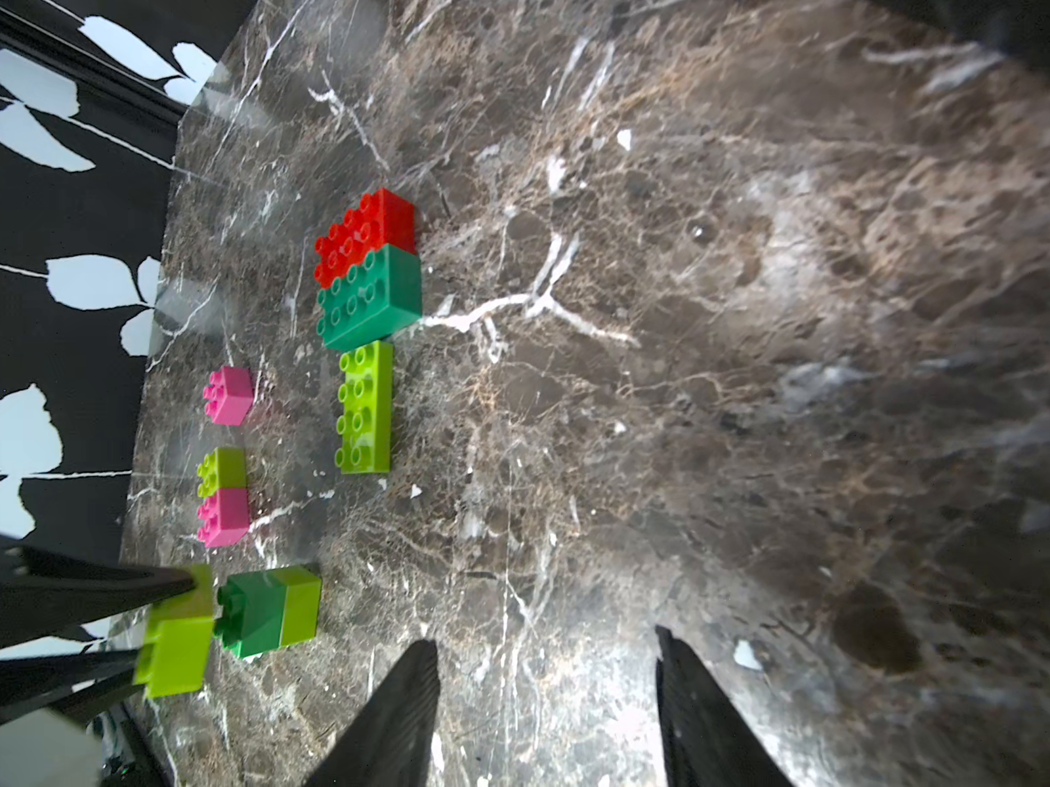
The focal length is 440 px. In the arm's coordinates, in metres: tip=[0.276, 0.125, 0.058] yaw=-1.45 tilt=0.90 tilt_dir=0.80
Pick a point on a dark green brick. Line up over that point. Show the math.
Dark green brick: at (371, 300)
Where the gripper would land: (648, 611)
Gap right in the picture ≈ -0.125 m
Gap up in the picture ≈ 0.116 m
Picture right, in the arm's axes = (cos(yaw), sin(yaw)) = (cos(-1.45), sin(-1.45)) = (0.121, -0.993)
Picture up, in the arm's axes = (-sin(yaw), cos(yaw)) = (0.993, 0.121)
Move = gap right * picture right + gap up * picture up = -0.125 * (0.121, -0.993) + 0.116 * (0.993, 0.121) = (0.100, 0.138) m
Goal = tip + move = (0.276, 0.125) + (0.100, 0.138) = (0.376, 0.263) m
Distance to move = sqrt(0.100^2 + 0.138^2) = 0.170 m
Lined up already (within 0.02 m)? 0.170 >= 0.02, so no
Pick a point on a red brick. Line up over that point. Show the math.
Red brick: at (368, 229)
Where the gripper would land: (648, 611)
Gap right in the picture ≈ -0.130 m
Gap up in the picture ≈ 0.152 m
Picture right, in the arm's axes = (cos(yaw), sin(yaw)) = (cos(-1.45), sin(-1.45)) = (0.121, -0.993)
Picture up, in the arm's axes = (-sin(yaw), cos(yaw)) = (0.993, 0.121)
Move = gap right * picture right + gap up * picture up = -0.130 * (0.121, -0.993) + 0.152 * (0.993, 0.121) = (0.135, 0.147) m
Goal = tip + move = (0.276, 0.125) + (0.135, 0.147) = (0.411, 0.272) m
Distance to move = sqrt(0.135^2 + 0.147^2) = 0.200 m
Lined up already (within 0.02 m)? 0.200 >= 0.02, so no
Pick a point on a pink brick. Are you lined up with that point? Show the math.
Pink brick: at (231, 394)
Where the gripper would land: (648, 611)
Gap right in the picture ≈ -0.334 m
Gap up in the picture ≈ 0.100 m
Picture right, in the arm's axes = (cos(yaw), sin(yaw)) = (cos(-1.45), sin(-1.45)) = (0.121, -0.993)
Picture up, in the arm's axes = (-sin(yaw), cos(yaw)) = (0.993, 0.121)
Move = gap right * picture right + gap up * picture up = -0.334 * (0.121, -0.993) + 0.100 * (0.993, 0.121) = (0.059, 0.344) m
Goal = tip + move = (0.276, 0.125) + (0.059, 0.344) = (0.335, 0.469) m
Distance to move = sqrt(0.059^2 + 0.344^2) = 0.349 m
Lined up (within 0.02 m)? 0.349 >= 0.02, so no
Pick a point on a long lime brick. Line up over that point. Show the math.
Long lime brick: at (365, 407)
Where the gripper would land: (648, 611)
Gap right in the picture ≈ -0.148 m
Gap up in the picture ≈ 0.072 m
Picture right, in the arm's axes = (cos(yaw), sin(yaw)) = (cos(-1.45), sin(-1.45)) = (0.121, -0.993)
Picture up, in the arm's axes = (-sin(yaw), cos(yaw)) = (0.993, 0.121)
Move = gap right * picture right + gap up * picture up = -0.148 * (0.121, -0.993) + 0.072 * (0.993, 0.121) = (0.054, 0.156) m
Goal = tip + move = (0.276, 0.125) + (0.054, 0.156) = (0.330, 0.281) m
Distance to move = sqrt(0.054^2 + 0.156^2) = 0.165 m
Lined up already (within 0.02 m)? 0.165 >= 0.02, so no
